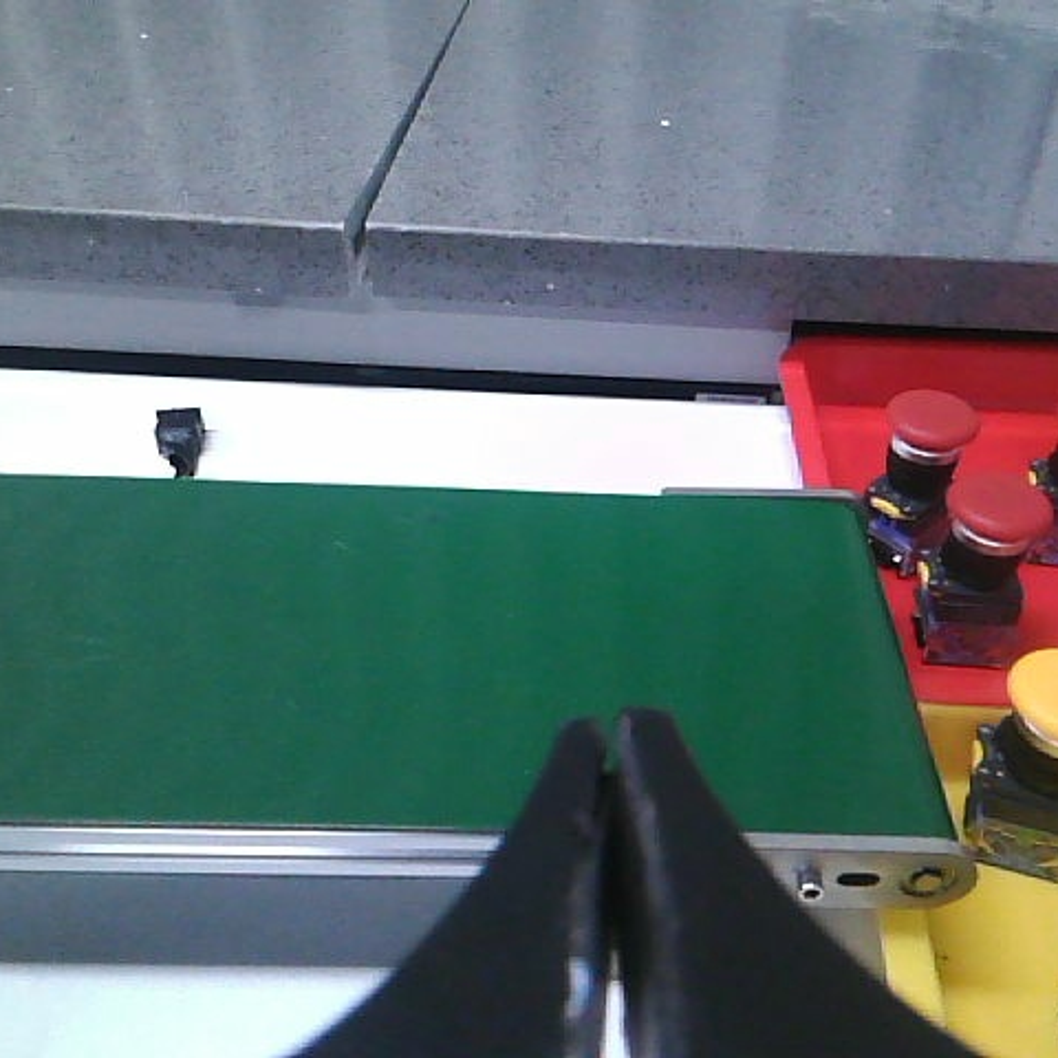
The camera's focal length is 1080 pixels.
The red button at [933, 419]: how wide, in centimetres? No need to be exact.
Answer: roughly 4 cm
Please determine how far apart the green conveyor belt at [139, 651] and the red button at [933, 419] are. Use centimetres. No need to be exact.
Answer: roughly 31 cm
